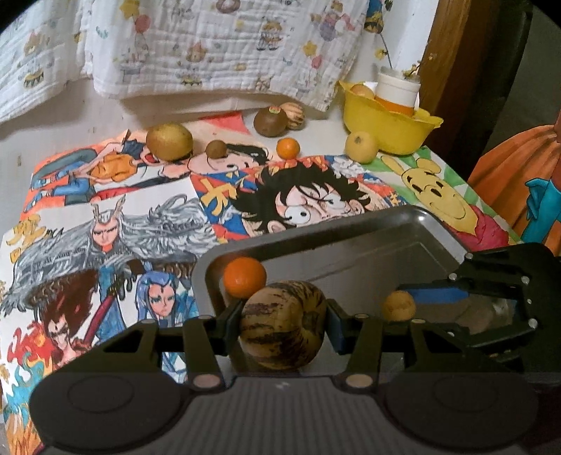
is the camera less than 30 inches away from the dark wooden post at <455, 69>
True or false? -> True
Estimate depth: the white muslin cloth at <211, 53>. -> 11.6 inches
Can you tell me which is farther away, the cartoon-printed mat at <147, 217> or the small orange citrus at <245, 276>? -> The cartoon-printed mat
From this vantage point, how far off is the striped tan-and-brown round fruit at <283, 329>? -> 4.7 inches
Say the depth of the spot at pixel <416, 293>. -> 7.2 inches
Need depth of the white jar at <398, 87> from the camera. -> 14.5 inches
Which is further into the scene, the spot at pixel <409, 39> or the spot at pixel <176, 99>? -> The spot at pixel <409, 39>
